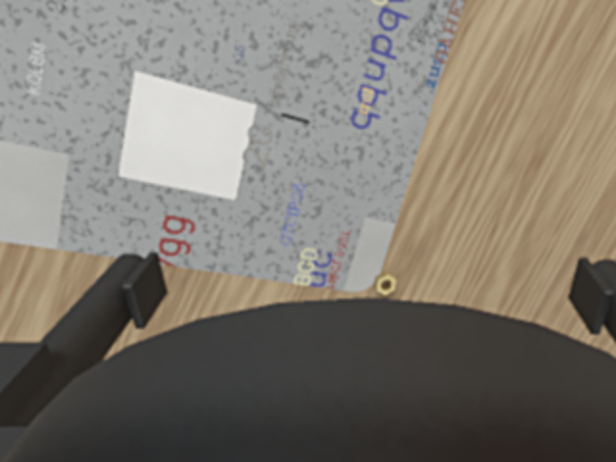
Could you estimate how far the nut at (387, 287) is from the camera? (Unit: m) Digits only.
0.228
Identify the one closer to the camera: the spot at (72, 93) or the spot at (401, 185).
spot at (72, 93)
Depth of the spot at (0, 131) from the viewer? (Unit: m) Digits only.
0.184
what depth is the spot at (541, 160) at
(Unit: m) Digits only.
0.223
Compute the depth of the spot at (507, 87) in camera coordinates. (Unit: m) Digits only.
0.207
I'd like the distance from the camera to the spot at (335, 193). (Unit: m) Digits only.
0.211
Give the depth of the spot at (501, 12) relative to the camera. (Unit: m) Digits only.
0.195
